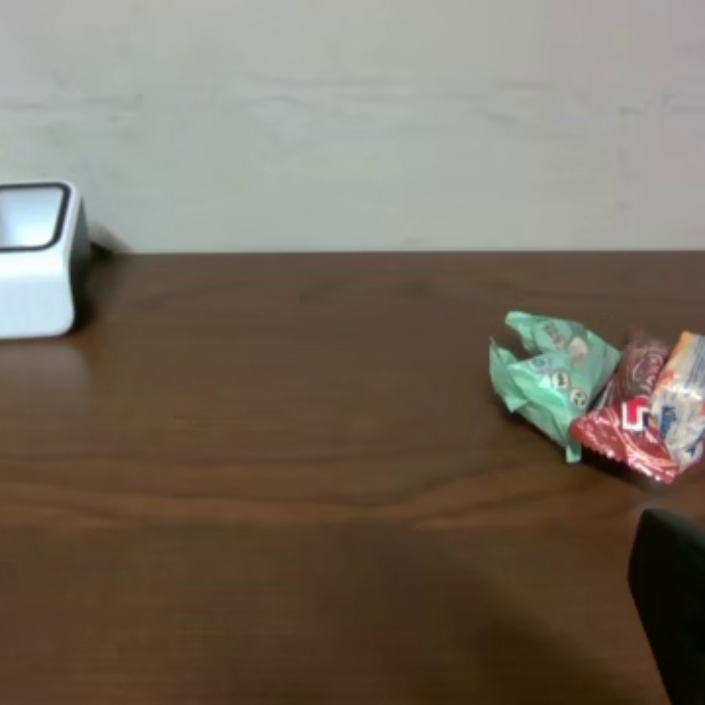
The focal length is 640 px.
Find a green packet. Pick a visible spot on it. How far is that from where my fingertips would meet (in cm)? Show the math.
Where the fingertips would meet: pixel (292, 583), depth ≈ 9.5 cm
Green packet: pixel (549, 382), depth ≈ 35.6 cm
Ahead = object depth − fingertip depth = 35.6 − 9.5 = 26.1 cm
Right of the fingertips ≈ 14.4 cm
Down from the fingertips ≈ -1.6 cm
Total distance = √(ahead² + right² + down²) = √(26.1² + 14.4² + (-1.6)²) = 29.9 cm
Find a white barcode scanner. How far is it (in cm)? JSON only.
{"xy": [18, 263], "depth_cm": 44.9}
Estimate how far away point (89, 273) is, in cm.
57.9
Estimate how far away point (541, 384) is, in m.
0.356
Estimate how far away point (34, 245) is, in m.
0.462
